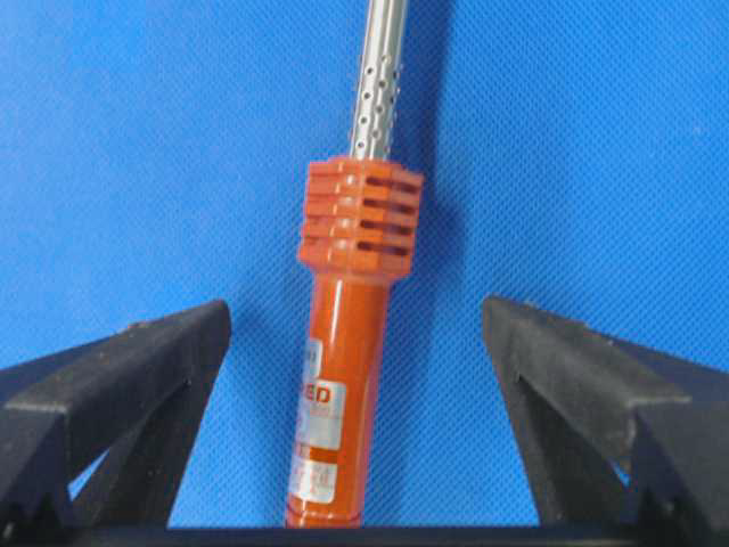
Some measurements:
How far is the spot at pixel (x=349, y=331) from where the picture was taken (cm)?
13.4 cm
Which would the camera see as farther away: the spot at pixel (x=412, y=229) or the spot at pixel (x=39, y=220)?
The spot at pixel (x=39, y=220)
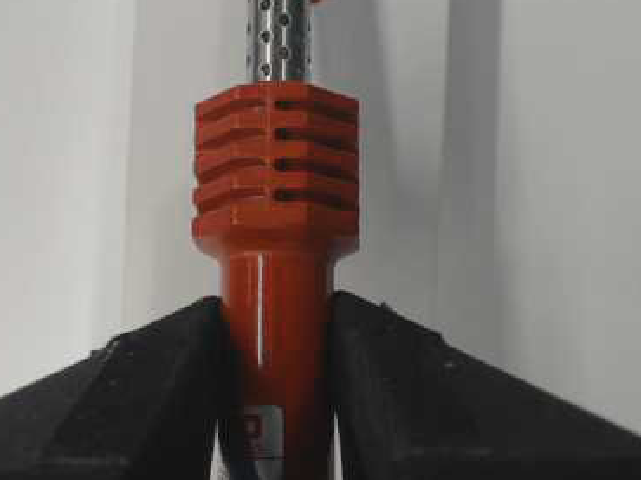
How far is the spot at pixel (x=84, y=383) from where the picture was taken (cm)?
10.6 cm
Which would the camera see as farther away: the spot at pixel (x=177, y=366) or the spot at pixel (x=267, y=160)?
The spot at pixel (x=267, y=160)
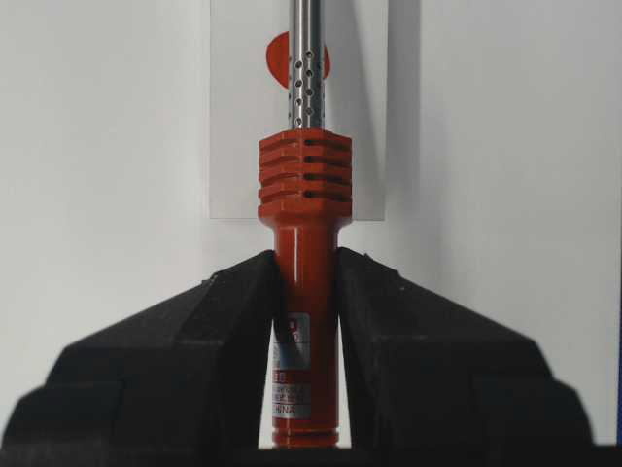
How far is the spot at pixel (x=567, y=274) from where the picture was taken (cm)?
21.6 cm
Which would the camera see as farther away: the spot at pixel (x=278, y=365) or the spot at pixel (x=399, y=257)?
The spot at pixel (x=399, y=257)
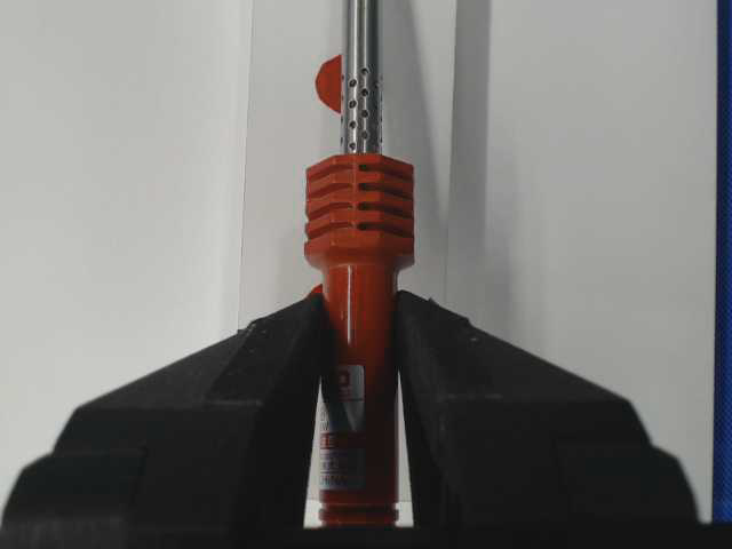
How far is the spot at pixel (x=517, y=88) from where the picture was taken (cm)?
22.0 cm
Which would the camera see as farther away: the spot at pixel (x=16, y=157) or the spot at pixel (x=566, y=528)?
The spot at pixel (x=16, y=157)
